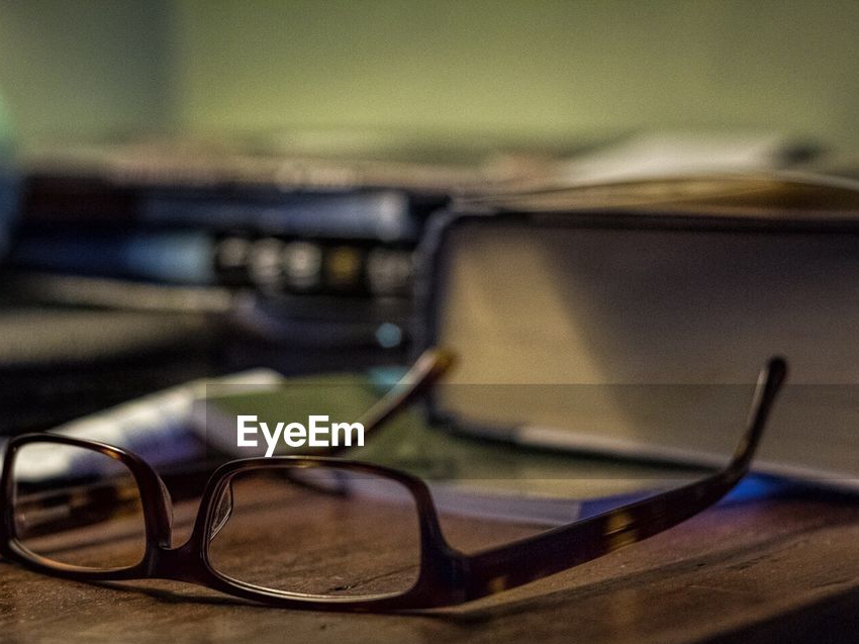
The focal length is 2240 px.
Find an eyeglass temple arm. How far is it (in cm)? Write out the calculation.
Pixel: (623, 518)
Endpoints: (470, 599), (786, 373)
Span in pixels = sqrt((786 - 470)**2 + (599 - 373)**2) = 388 px
Real span ~ 9.0 cm
Distance = focal length * real span / span in pixels = 2240 * 9.0 / 388 = 52.0 cm
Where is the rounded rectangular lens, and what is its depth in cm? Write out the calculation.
Pixel: (316, 534)
Endpoints: (210, 524), (419, 542)
Span in pixels = sqrt((419 - 210)**2 + (542 - 524)**2) = 210 px
Real span ~ 5.4 cm
Distance = focal length * real span / span in pixels = 2240 * 5.4 / 210 = 57.6 cm
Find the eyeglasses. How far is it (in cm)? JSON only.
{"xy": [306, 524], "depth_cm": 59.1}
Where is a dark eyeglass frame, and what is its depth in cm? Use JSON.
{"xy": [436, 549], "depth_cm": 48.5}
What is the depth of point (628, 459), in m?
0.646
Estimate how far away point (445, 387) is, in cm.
69.8
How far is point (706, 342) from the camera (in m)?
0.636
